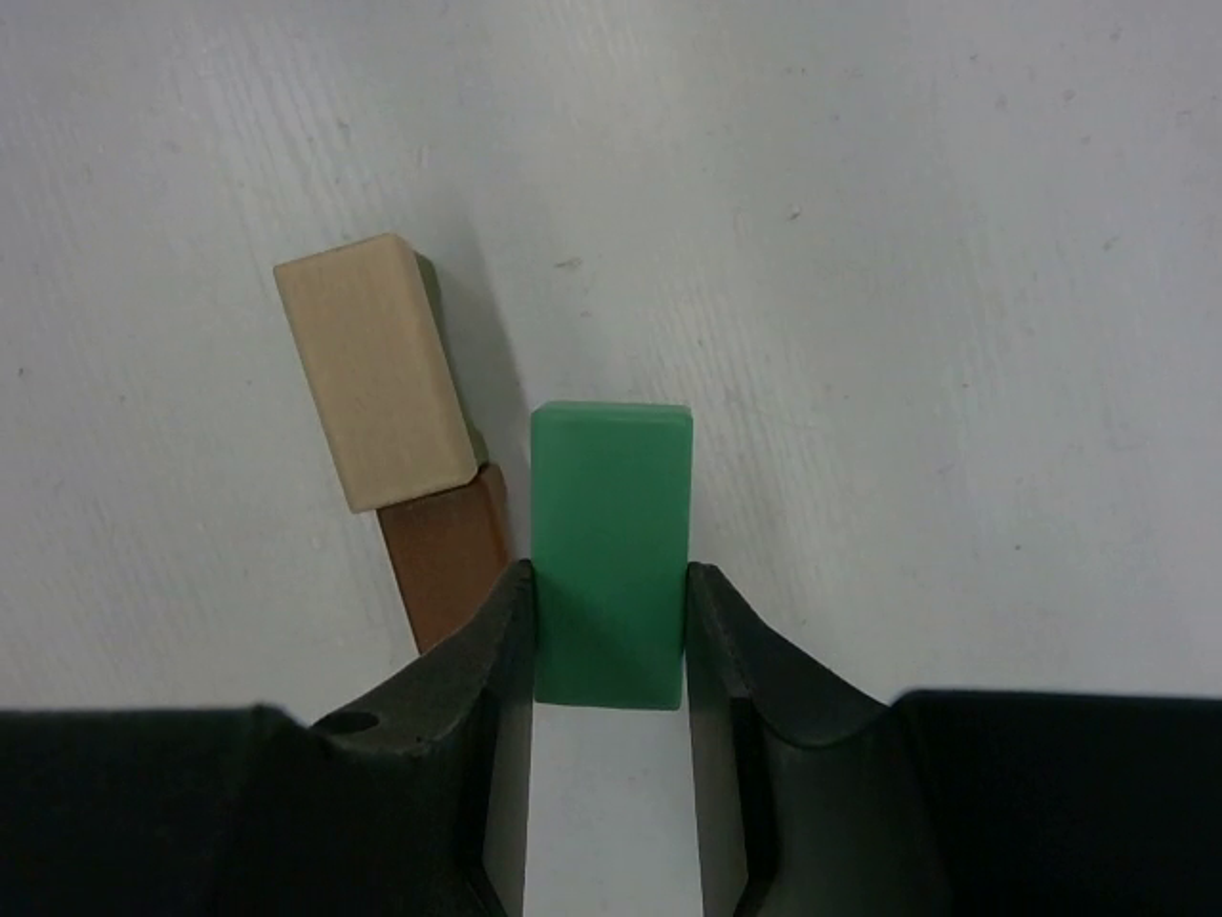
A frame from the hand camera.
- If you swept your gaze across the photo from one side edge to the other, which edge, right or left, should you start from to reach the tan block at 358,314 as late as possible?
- right
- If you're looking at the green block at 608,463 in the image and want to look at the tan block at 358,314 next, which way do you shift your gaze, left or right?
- left
